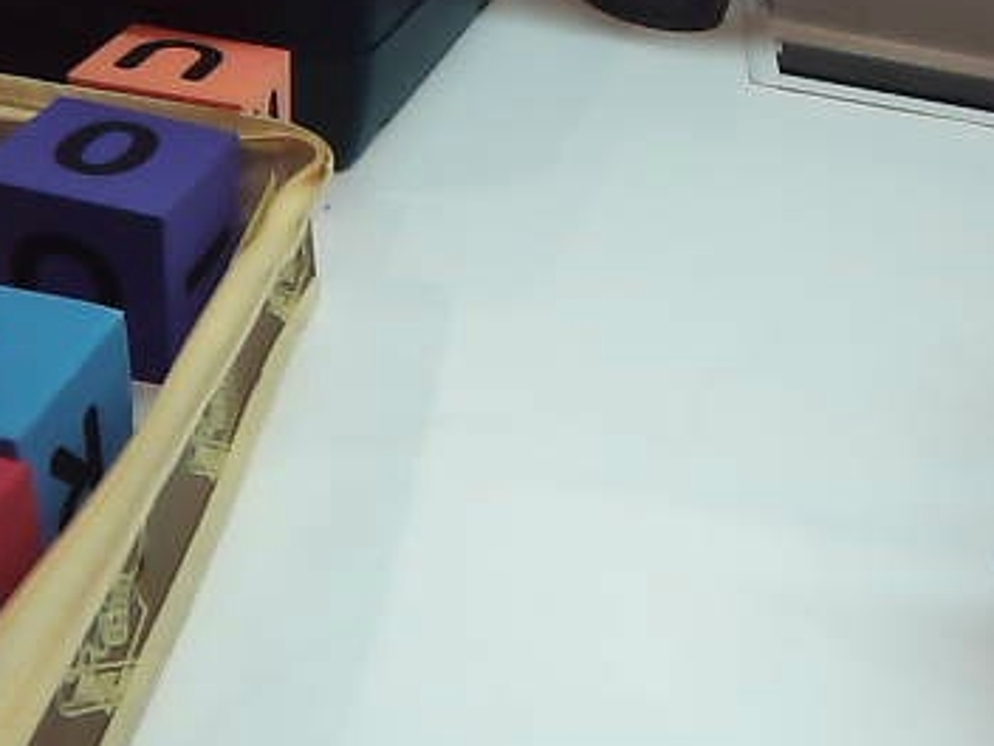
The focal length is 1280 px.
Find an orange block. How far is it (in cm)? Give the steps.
Location: (156, 63)
Opposite edges: (96, 51), (288, 85)
Apparent size = √((288 - 96)² + (85 - 51)²) = 195 px
Physical size ≈ 5.6 cm
Depth = focal length · physical size / apparent size = 1280 · 5.6 / 195 = 36.8 cm
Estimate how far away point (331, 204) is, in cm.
43.6
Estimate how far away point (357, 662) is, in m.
0.276
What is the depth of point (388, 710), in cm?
26.7
